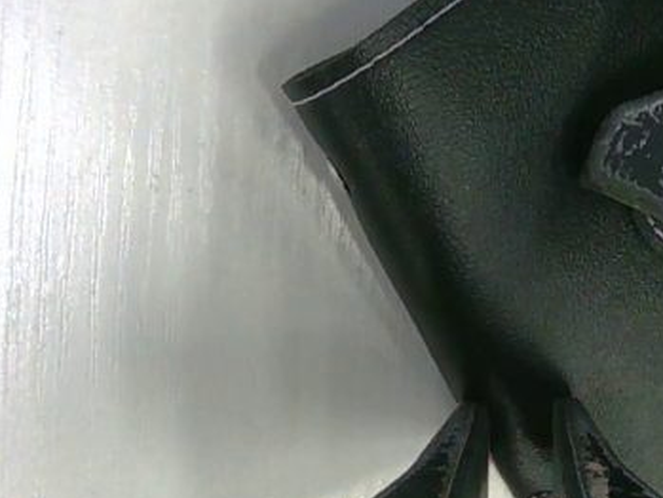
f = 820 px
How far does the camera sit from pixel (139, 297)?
~5.3 in
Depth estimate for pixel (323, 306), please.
~5.5 in
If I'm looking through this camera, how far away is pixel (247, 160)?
~5.2 in
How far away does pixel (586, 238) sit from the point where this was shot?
~5.3 in
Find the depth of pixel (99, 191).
~5.1 in
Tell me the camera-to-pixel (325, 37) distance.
~5.2 in
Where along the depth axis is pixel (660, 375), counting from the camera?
~5.6 in
